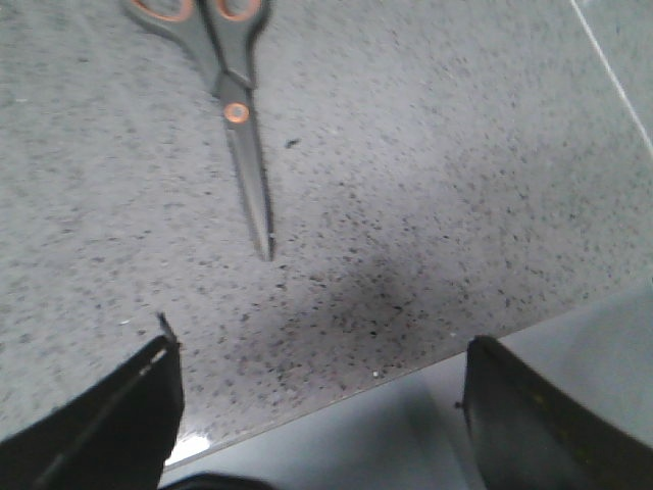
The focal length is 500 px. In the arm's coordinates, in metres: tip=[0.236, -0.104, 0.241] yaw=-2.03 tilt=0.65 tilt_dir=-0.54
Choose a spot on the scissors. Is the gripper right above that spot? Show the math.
Scissors: pixel (216, 35)
Where the gripper would land: (316, 376)
Gap right in the picture ≈ -0.051 m
Gap up in the picture ≈ 0.184 m
Picture right, in the arm's axes = (cos(yaw), sin(yaw)) = (cos(-2.03), sin(-2.03)) = (-0.443, -0.896)
Picture up, in the arm's axes = (-sin(yaw), cos(yaw)) = (0.896, -0.443)
Move = gap right × picture right + gap up × picture up = -0.051 × (-0.443, -0.896) + 0.184 × (0.896, -0.443) = (0.187, -0.036) m
Goal = tip + move = (0.236, -0.104) + (0.187, -0.036) = (0.423, -0.140) m
Distance to move = √(0.187² + (-0.036)²) = 0.190 m
Lined up (within 0.02 m)? 0.190 ≥ 0.02, so no
